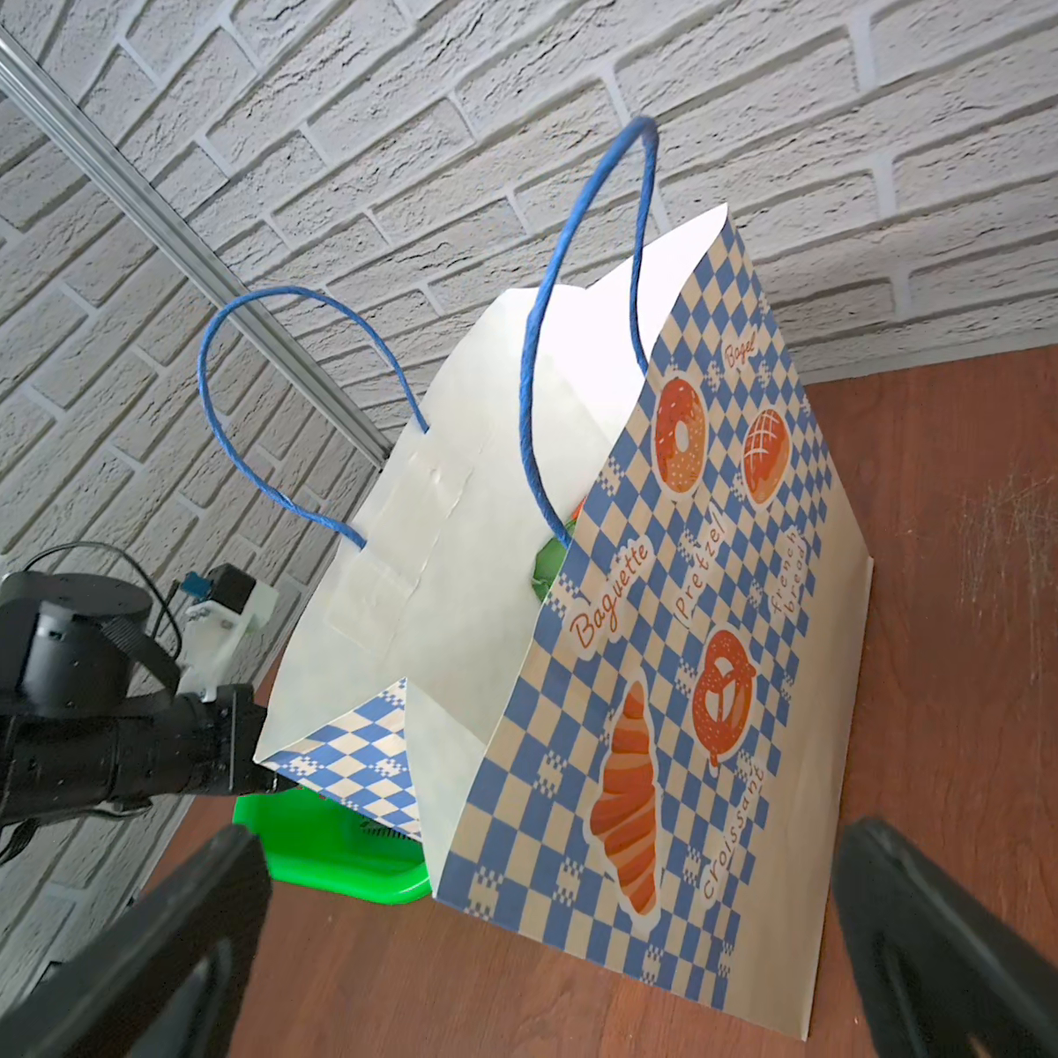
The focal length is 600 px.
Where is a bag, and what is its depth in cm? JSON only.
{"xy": [598, 733], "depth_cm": 20.0}
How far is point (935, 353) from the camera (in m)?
0.53
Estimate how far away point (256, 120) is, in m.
0.61
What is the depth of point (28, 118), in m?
0.68
